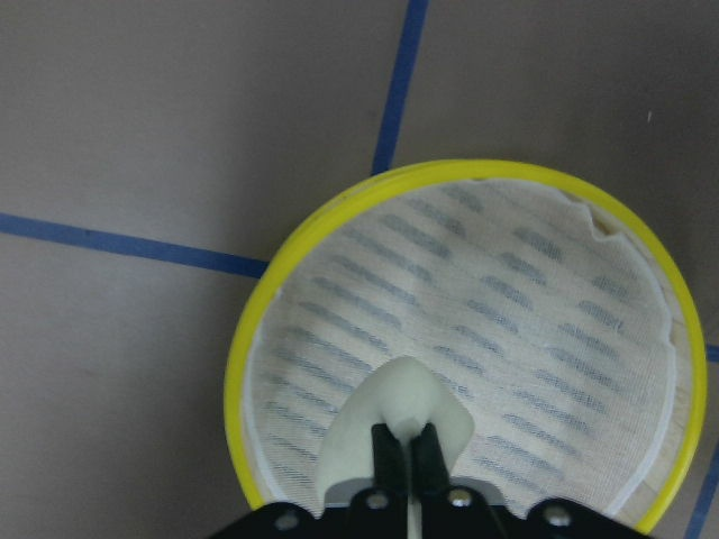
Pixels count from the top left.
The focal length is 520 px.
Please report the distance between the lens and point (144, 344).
About 281 millimetres.
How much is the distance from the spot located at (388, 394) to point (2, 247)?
About 223 millimetres.
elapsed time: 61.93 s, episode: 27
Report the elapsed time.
The elapsed time is 61.93 s.
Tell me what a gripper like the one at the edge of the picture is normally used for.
It is normally used for grasping and holding things.
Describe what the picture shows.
A round object with a yellow rim and a white, grey-streaked lining sits on a grey surface with blue lines, with a smooth white item over it.
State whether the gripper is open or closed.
The gripper looks closed, with its tips close together.
